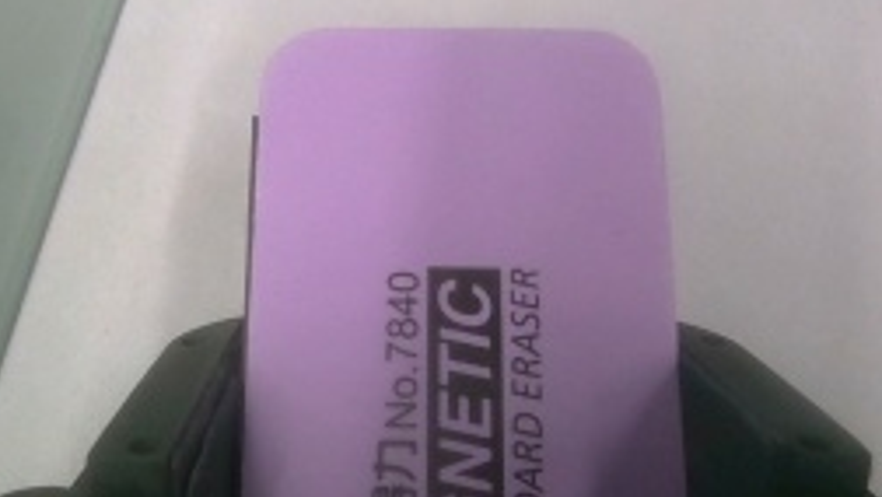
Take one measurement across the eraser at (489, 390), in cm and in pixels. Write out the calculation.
Real size ~ 4.4 cm
Edge pixels: (246, 390), (677, 390)
Size in the image = 677 - 246 = 431 px
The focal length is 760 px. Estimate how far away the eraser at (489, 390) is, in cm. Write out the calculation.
Depth = focal length * real size / size in the image = 760 * 4.4 / 431 = 7.8 cm
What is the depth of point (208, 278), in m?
0.119
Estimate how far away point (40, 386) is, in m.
0.116
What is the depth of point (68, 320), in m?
0.118
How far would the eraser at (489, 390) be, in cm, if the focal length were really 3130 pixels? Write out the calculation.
Depth = focal length * real size / size in the image = 3130 * 4.4 / 431 = 32.0 cm
